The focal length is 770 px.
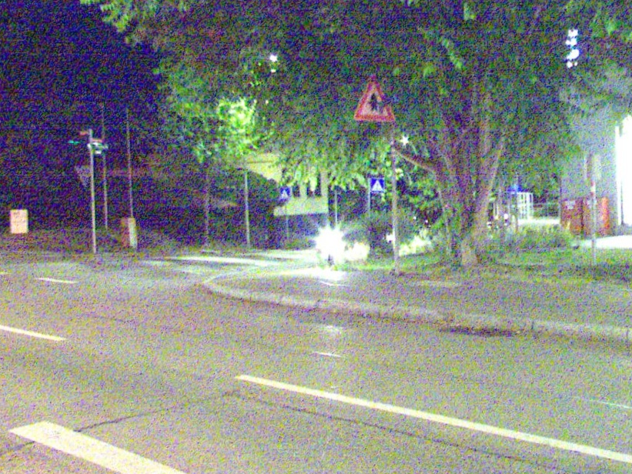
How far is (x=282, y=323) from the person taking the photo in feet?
31.2

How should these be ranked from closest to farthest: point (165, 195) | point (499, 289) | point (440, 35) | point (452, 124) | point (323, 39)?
point (440, 35), point (499, 289), point (323, 39), point (452, 124), point (165, 195)

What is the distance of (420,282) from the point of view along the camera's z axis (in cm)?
1172

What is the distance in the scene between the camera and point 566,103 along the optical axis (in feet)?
33.5

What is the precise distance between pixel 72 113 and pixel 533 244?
21756mm

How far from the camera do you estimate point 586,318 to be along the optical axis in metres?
8.11

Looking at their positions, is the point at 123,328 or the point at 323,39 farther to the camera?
the point at 323,39

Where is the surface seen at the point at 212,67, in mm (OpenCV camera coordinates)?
(-1582, -2591, 12249)

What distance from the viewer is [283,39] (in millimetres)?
12432

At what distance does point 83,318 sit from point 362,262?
657 centimetres

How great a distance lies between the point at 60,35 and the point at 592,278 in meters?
27.0

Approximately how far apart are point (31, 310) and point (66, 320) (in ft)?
4.67

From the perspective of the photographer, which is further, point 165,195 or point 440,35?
point 165,195

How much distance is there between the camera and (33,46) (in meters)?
32.8

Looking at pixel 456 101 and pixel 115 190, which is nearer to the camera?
pixel 456 101

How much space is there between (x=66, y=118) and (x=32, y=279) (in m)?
17.8

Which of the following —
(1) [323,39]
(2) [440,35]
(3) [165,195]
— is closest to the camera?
(2) [440,35]

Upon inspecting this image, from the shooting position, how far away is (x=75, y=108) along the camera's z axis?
108 feet

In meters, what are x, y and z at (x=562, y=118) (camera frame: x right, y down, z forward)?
(3.47, -1.61, 10.42)

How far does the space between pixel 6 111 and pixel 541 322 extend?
92.8 ft

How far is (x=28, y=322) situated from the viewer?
33.2ft

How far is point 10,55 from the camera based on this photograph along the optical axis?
30.6 metres

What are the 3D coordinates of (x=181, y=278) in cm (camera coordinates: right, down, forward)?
(-292, 87, 1757)
